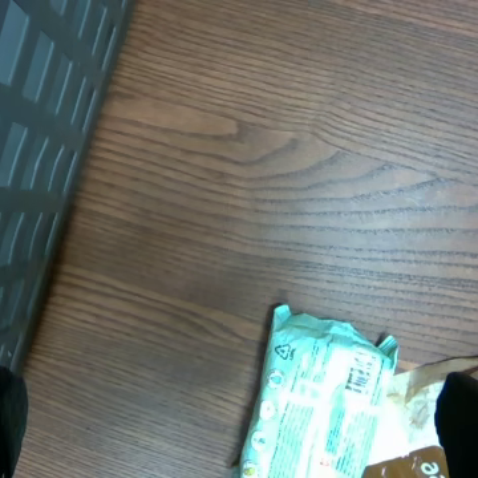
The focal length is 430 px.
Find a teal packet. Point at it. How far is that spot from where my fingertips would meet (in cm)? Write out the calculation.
Where the fingertips would meet: pixel (220, 392), depth ≈ 9.5 cm
Teal packet: pixel (327, 372), depth ≈ 25.7 cm
Ahead = object depth − fingertip depth = 25.7 − 9.5 = 16.2 cm
Right of the fingertips ≈ 6.2 cm
Down from the fingertips ≈ 4.5 cm
Distance = √(ahead² + right² + down²) = √(16.2² + 6.2² + 4.5²) = 17.9 cm
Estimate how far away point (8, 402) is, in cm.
9.4
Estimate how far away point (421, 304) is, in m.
0.275
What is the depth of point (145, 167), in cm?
28.6
